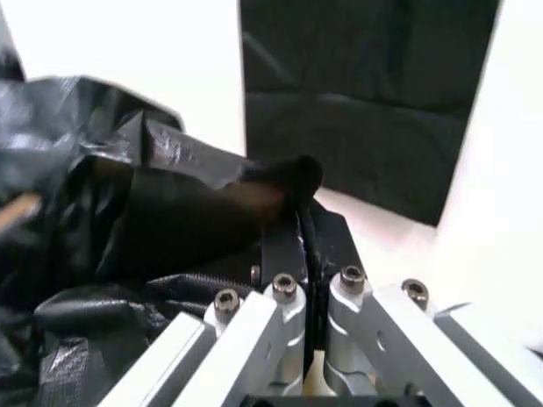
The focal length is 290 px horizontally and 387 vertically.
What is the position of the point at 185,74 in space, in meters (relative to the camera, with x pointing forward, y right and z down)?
(0.510, -0.155, -0.173)

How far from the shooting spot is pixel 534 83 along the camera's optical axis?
0.34 meters

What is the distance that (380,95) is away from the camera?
1.233 ft

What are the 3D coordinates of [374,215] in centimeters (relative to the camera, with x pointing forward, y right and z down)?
(47.1, 16.8, 1.5)

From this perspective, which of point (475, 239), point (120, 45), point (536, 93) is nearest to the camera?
point (536, 93)

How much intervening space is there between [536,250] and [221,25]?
52.6cm

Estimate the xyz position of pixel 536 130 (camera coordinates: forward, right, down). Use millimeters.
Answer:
(352, 325, -67)

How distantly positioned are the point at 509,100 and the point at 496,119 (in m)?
0.02

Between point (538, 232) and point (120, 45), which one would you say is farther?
point (120, 45)

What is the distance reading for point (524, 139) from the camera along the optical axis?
0.36 m

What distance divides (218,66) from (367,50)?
243 mm

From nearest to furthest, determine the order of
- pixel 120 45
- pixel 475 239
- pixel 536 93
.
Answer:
1. pixel 536 93
2. pixel 475 239
3. pixel 120 45

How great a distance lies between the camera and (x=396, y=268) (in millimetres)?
493

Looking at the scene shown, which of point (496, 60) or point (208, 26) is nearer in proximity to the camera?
point (496, 60)

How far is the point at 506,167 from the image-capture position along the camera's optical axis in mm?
378

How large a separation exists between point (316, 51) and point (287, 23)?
48 mm

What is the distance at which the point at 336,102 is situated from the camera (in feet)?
1.32

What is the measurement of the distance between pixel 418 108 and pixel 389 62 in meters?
0.06

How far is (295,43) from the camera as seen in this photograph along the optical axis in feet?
1.28

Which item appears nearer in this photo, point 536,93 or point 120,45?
point 536,93

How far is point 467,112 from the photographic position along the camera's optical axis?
34.1 centimetres

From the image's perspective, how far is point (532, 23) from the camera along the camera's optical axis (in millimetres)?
319

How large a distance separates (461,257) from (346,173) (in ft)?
0.68
